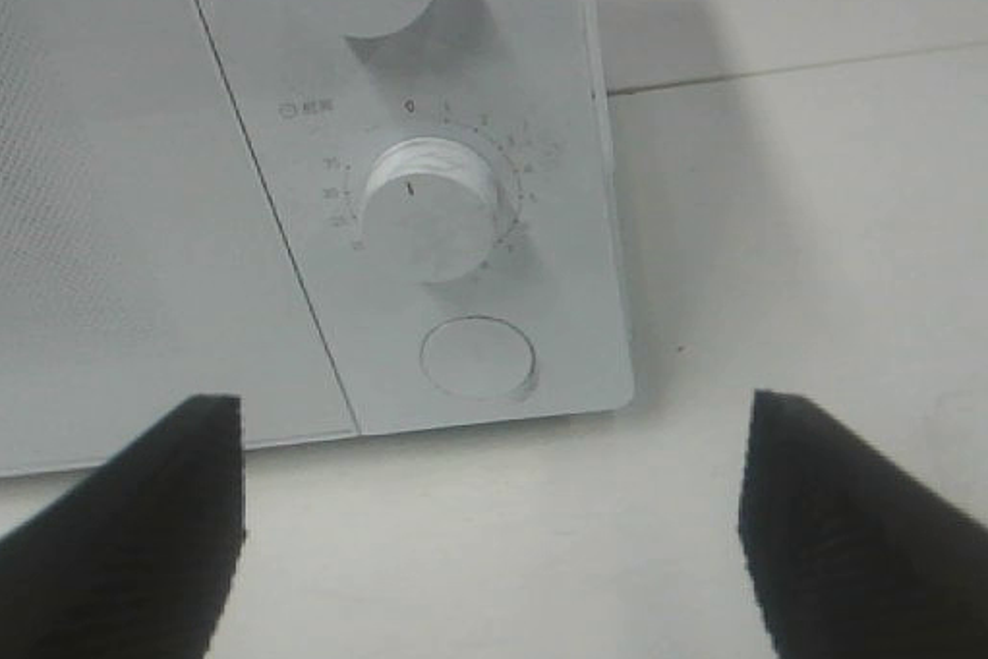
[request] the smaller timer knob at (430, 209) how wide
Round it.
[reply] About 4 cm.
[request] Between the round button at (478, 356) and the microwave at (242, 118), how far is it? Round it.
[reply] About 10 cm.
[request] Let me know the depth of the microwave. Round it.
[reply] About 26 cm.
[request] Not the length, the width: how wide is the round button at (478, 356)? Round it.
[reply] About 4 cm.
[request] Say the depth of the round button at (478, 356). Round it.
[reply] About 30 cm.
